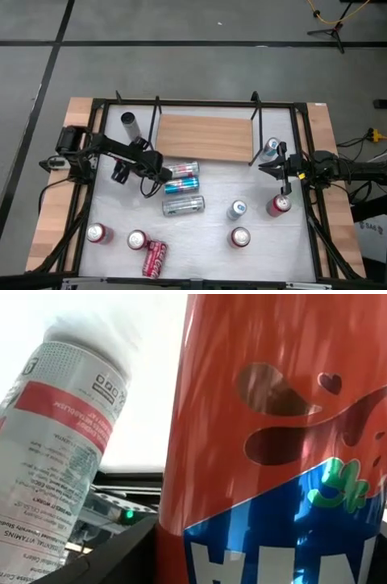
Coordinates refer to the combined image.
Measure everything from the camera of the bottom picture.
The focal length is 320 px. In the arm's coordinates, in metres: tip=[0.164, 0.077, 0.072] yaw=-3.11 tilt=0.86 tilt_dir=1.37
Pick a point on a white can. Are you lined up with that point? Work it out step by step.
White can: at (40, 461)
Where the gripper would land, going straight down: (291, 339)
Offset right in the image ≈ -0.102 m
Offset up in the image ≈ -0.028 m
Image right, in the arm's axes = (cos(yaw), sin(yaw)) = (cos(-3.11), sin(-3.11)) = (-1.000, -0.032)
Image up, in the arm's axes = (-sin(yaw), cos(yaw)) = (0.032, -1.000)
Move = offset right × image right + offset up × image up = -0.102 × (-1.000, -0.032) + (-0.028) × (0.032, -1.000) = (0.101, 0.031) m
New position = tip + move = (0.164, 0.077) + (0.101, 0.031) = (0.265, 0.108) m
Length of the move = √(0.101² + 0.031²) = 0.106 m
Lined up (within 0.02 m)? 0.106 ≥ 0.02, so no
